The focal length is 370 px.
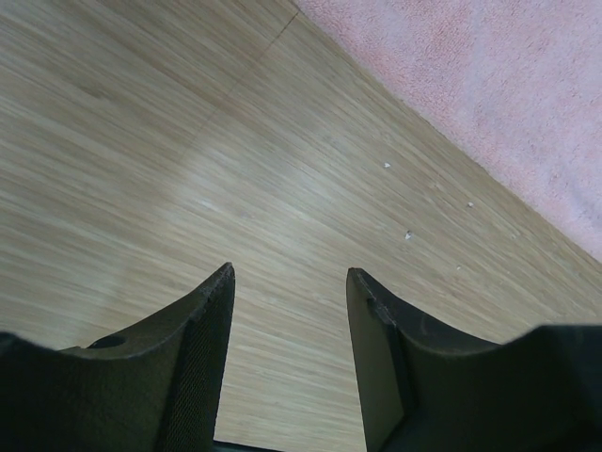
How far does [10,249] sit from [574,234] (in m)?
0.416

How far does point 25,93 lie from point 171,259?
117 mm

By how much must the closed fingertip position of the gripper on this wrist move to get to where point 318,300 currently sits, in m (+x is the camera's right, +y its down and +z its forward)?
(0.016, 0.039, 0.140)

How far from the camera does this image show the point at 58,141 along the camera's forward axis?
7.43 inches

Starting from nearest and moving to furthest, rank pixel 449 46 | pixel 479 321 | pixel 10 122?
pixel 10 122 → pixel 449 46 → pixel 479 321

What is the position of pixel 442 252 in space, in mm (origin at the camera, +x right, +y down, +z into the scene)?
(112, 20, 294)

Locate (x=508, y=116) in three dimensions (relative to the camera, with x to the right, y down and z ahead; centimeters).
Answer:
(13.6, -7.3, 24.0)

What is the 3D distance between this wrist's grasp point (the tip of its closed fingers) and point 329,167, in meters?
0.103

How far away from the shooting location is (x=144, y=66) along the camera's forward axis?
0.181 m

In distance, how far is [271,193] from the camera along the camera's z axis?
23.3cm

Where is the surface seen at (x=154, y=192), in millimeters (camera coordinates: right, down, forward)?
(-86, -21, 214)

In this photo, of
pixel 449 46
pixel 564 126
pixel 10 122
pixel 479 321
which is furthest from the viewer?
pixel 479 321

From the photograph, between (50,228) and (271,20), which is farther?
(50,228)

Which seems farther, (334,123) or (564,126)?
(564,126)

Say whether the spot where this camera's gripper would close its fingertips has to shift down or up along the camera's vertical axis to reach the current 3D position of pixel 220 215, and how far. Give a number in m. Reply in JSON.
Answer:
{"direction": "up", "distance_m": 0.026}

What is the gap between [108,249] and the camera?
0.740 ft

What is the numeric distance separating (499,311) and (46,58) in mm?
391

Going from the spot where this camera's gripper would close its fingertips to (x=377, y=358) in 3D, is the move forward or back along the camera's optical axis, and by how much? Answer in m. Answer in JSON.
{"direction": "back", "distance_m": 0.055}

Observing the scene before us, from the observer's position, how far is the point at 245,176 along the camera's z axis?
22.3 cm

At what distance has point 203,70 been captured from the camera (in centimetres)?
18.8

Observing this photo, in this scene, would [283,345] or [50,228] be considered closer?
[50,228]

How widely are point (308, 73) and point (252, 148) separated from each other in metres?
0.052

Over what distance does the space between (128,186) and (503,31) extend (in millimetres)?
234

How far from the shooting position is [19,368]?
0.036 metres

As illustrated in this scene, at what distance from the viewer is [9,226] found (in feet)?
0.670

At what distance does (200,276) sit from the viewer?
25.2 cm

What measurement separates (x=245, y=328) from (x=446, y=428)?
0.239 meters
